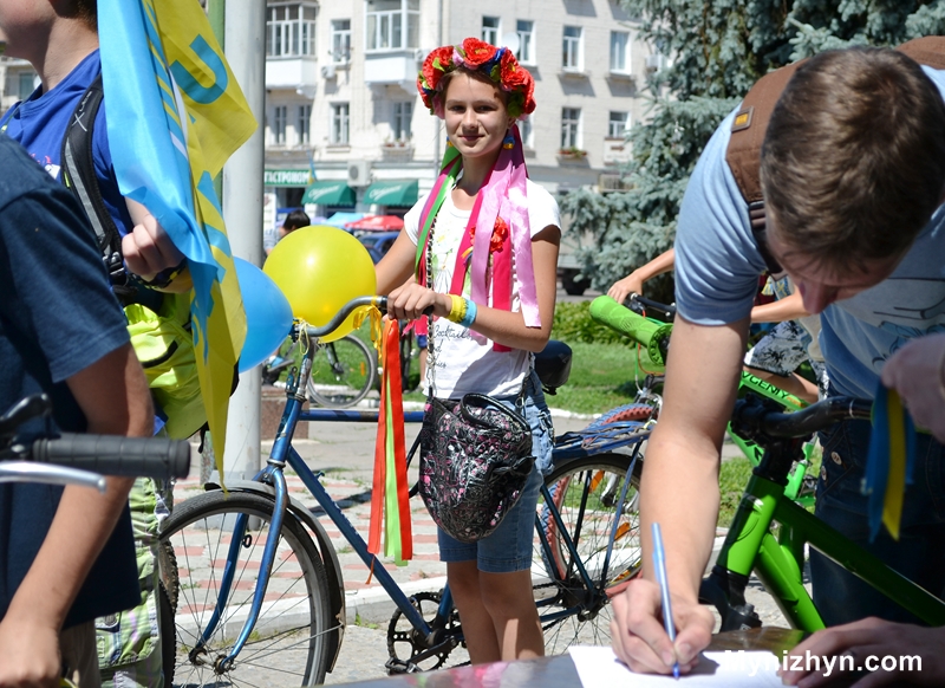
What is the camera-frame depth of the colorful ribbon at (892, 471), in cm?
138.1
